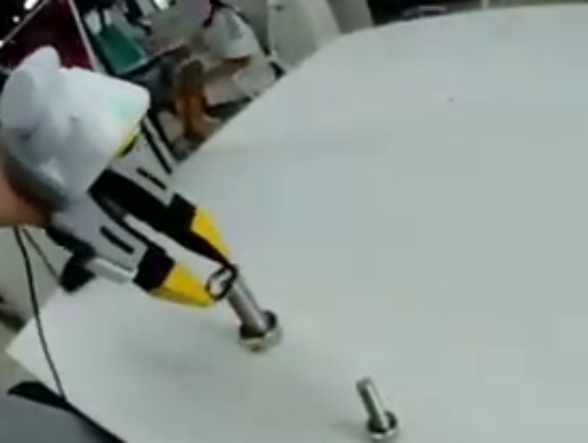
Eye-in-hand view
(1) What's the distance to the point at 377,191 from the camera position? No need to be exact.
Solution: 510 mm
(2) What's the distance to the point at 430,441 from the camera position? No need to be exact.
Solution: 250 mm
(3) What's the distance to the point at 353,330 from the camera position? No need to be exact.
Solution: 354 mm
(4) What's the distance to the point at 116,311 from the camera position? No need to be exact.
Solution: 518 mm
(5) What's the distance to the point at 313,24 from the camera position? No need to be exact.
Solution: 3443 mm
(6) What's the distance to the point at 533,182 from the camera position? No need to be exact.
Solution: 415 mm
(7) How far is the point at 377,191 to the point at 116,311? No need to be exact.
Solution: 343 mm
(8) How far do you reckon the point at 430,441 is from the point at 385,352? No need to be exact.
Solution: 85 mm
